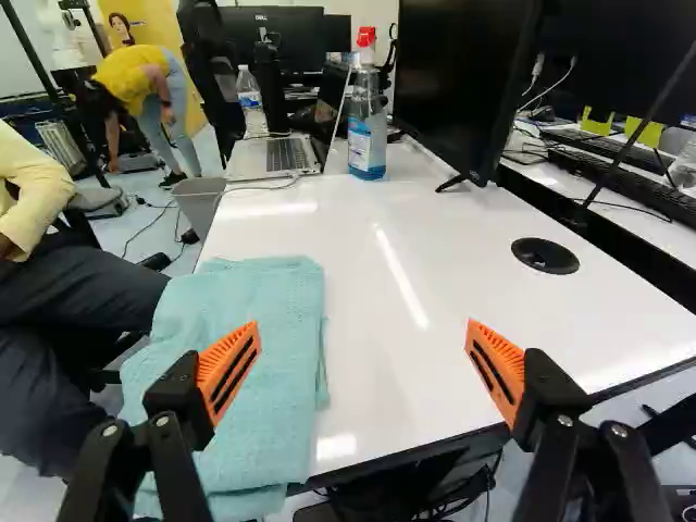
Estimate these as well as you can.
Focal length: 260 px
depth from camera for the spray bottle at 368,124
Report lengths in cm. Answer in JSON.

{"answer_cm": 53.1}

Tell me the distance between the camera and the white desk at 404,382. Report lengths in cm. Answer in JSON.

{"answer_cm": 23.3}

Find the depth of the black monitor at 462,92. Report lengths in cm. Answer in JSON.

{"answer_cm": 48.9}

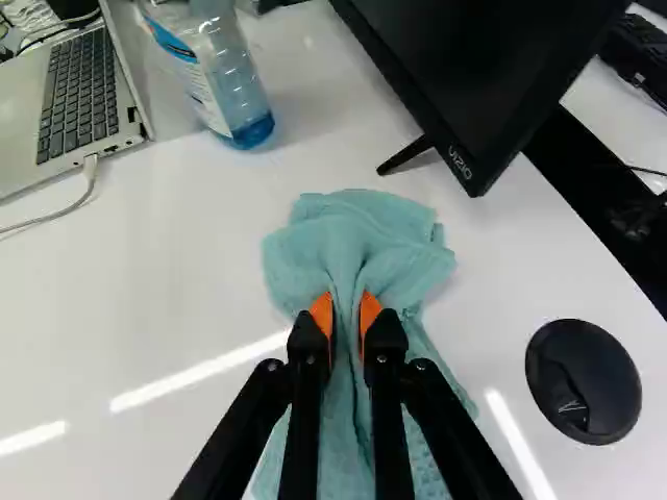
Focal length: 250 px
depth from camera for the white table at 167,271
Report lengths in cm. Answer in JSON.

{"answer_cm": 22.9}

Tell me the distance between the camera and the green towel at 354,234. Report lengths in cm. Answer in JSON.

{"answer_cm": 18.3}

Find the depth of the spot at 618,147. Report lengths in cm. Answer in JSON.

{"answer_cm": 25.8}

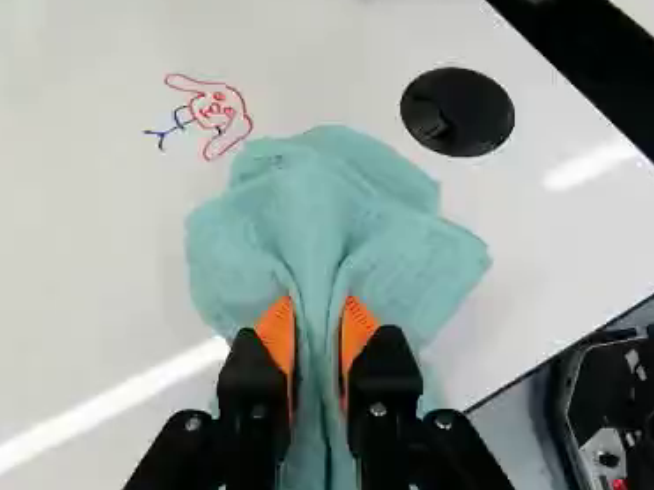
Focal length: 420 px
depth from camera for the green towel at 321,228
Report lengths in cm. Answer in JSON.

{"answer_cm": 17.8}

Tell me the distance between the camera and the red-and-blue doodle at 214,115. Report lengths in cm. Answer in JSON.

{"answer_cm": 33.7}

Find the depth of the round black disc at 457,115. Report lengths in cm. Answer in JSON.

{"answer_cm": 33.3}

